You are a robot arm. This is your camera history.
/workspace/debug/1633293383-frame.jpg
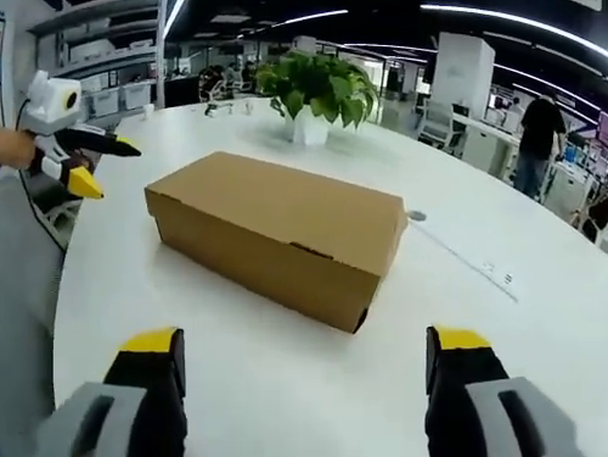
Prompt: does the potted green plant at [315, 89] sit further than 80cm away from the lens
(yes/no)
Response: No

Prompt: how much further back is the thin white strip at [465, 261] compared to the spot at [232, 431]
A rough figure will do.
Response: About 20cm

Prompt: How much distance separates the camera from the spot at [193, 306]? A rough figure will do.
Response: About 25cm

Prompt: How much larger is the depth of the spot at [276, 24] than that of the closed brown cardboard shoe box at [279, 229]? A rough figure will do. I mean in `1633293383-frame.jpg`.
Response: About 480cm

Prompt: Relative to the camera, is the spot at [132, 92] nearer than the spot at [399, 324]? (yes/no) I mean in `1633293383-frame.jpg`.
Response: No

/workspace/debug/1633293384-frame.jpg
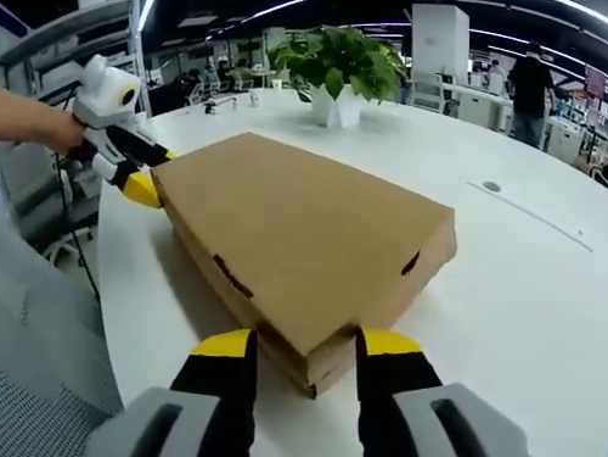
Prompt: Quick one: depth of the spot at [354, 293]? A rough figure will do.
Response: About 11cm

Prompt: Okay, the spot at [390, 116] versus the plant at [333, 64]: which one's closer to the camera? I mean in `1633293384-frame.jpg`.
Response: The plant at [333, 64]

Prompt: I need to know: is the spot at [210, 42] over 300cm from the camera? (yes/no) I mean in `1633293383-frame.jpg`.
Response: Yes

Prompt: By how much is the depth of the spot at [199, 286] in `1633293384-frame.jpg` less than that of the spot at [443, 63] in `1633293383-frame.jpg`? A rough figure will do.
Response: 378cm

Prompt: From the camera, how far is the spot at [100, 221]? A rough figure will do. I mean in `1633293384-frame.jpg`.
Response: About 35cm

